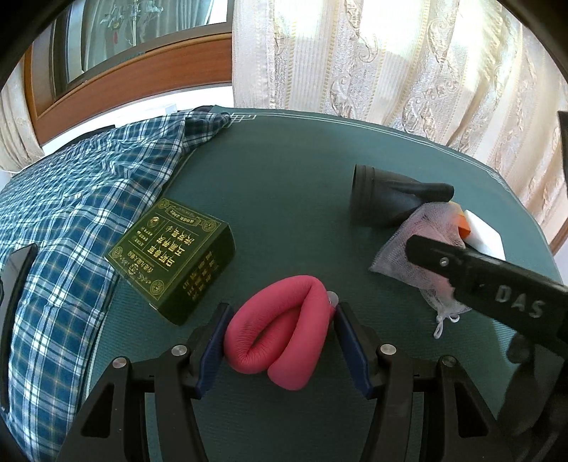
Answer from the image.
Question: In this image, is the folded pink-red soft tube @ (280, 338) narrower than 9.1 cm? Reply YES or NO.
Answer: YES.

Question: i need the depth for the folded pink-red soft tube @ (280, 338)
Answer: Close to 9.9 cm.

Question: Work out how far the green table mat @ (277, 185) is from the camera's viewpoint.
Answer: About 21.2 cm from the camera.

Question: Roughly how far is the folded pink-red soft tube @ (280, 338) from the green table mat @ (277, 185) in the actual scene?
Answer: 15.6 cm or so.

